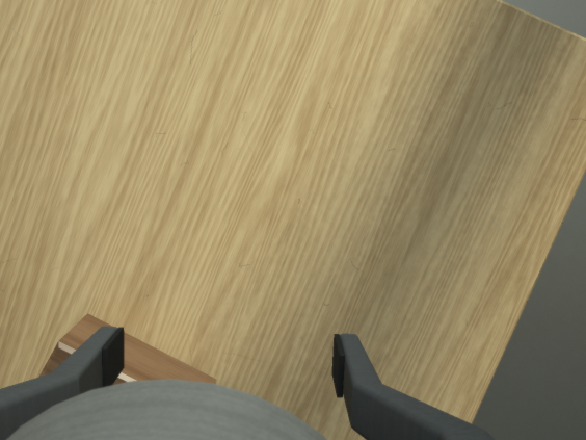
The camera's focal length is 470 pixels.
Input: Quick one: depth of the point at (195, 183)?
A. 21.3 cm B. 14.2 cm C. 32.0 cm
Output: A.
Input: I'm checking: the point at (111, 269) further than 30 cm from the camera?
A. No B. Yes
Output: A.
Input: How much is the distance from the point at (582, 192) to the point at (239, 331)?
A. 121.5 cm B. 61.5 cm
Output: A.
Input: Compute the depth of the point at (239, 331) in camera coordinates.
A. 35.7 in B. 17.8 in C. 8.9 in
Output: C.
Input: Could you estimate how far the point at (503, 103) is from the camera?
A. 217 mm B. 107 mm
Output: A.
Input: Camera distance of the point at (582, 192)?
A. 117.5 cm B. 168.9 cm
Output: A.
